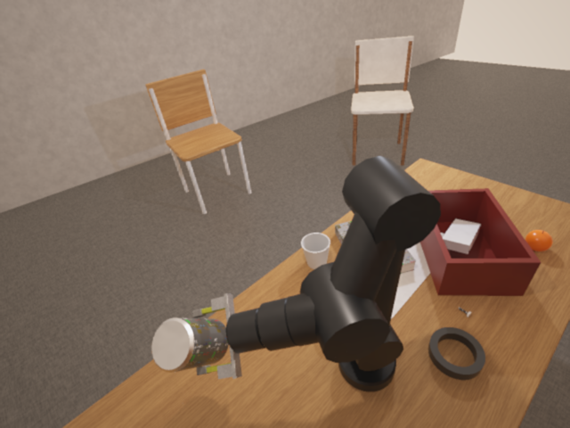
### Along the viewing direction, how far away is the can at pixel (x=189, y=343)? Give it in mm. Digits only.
457

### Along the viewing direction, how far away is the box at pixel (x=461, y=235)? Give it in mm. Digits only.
881

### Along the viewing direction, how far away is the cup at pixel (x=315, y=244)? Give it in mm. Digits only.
965

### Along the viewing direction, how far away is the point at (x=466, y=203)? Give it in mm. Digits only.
984

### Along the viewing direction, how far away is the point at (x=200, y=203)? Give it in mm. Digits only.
2297

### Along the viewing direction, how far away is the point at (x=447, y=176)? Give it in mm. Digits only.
1239

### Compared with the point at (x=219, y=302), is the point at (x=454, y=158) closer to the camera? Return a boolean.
false

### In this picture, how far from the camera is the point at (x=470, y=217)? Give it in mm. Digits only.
1013

